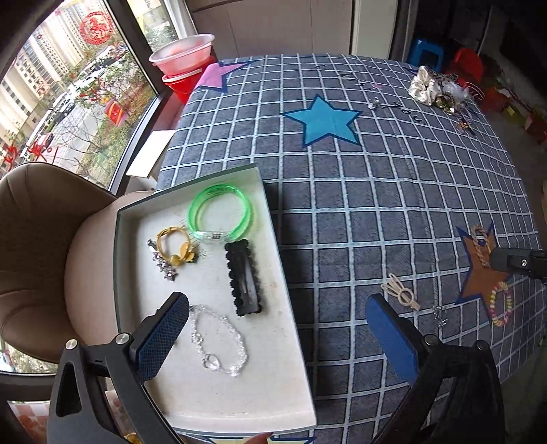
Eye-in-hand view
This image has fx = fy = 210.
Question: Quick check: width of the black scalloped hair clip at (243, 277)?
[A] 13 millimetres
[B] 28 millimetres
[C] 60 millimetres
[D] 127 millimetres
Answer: B

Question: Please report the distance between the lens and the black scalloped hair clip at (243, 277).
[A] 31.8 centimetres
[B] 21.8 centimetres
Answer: B

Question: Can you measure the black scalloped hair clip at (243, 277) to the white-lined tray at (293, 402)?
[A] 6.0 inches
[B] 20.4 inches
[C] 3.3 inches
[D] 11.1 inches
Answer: A

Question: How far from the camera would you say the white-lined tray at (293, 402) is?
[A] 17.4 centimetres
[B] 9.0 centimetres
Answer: A

